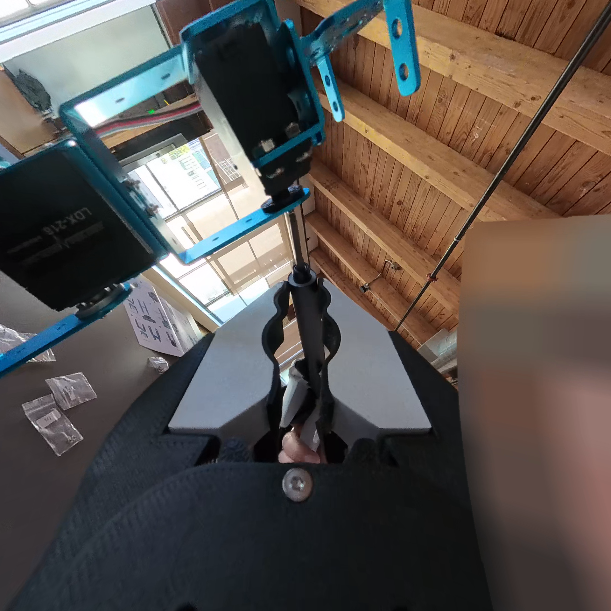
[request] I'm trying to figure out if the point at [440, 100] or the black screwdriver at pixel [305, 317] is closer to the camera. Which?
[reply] The black screwdriver at pixel [305, 317]
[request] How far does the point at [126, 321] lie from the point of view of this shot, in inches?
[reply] 22.2 inches
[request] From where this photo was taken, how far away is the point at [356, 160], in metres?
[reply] 3.336 metres
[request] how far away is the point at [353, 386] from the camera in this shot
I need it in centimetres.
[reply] 7.4 centimetres
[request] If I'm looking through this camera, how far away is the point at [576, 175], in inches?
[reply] 64.8 inches
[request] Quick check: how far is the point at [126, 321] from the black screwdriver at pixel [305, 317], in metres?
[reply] 0.567 metres
